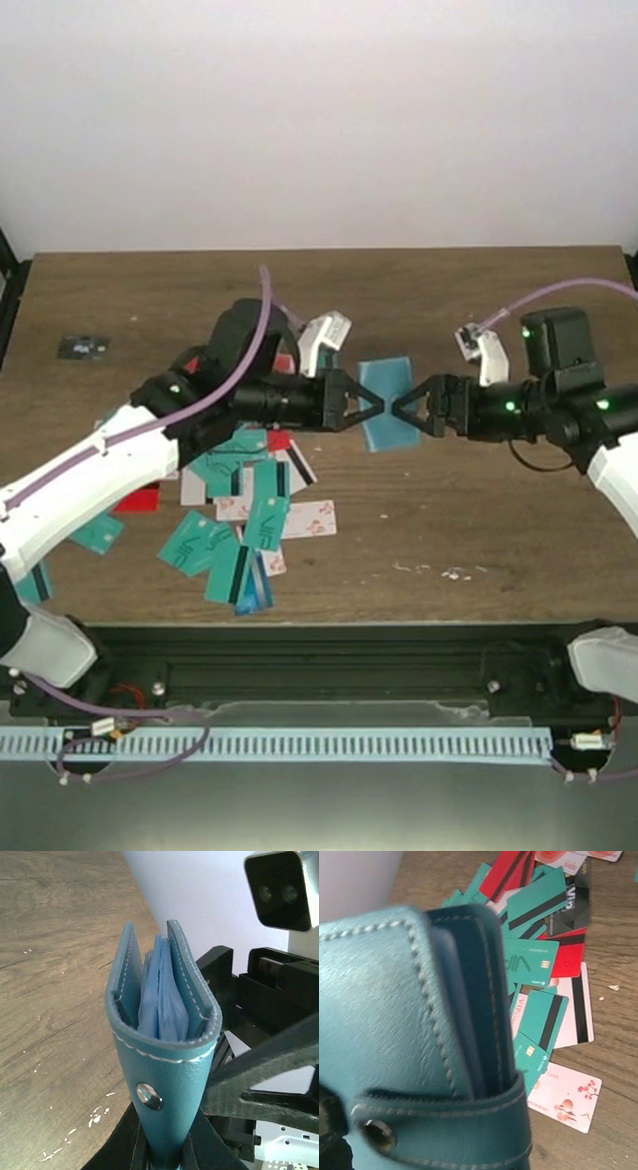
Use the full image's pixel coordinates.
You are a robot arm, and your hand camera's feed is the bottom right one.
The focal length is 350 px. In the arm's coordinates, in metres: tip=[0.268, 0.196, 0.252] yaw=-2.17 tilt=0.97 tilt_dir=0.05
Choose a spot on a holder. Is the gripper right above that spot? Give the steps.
Holder: at (390, 1037)
Going straight down, the gripper lands at: (502, 1155)
Offset right in the image: about -0.005 m
Offset up in the image: about 0.027 m
Image right, in the arm's axes = (cos(yaw), sin(yaw)) = (cos(-2.17), sin(-2.17)) = (-0.564, -0.826)
Image up, in the arm's axes = (-sin(yaw), cos(yaw)) = (0.826, -0.564)
Move = offset right * image right + offset up * image up = -0.005 * (-0.564, -0.826) + 0.027 * (0.826, -0.564) = (0.025, -0.011) m
Goal = tip + move = (0.268, 0.196) + (0.025, -0.011) = (0.293, 0.185) m
Distance to move = sqrt(0.025^2 + (-0.011)^2) = 0.027 m
Lined up (within 0.02 m)? 0.027 >= 0.02, so no
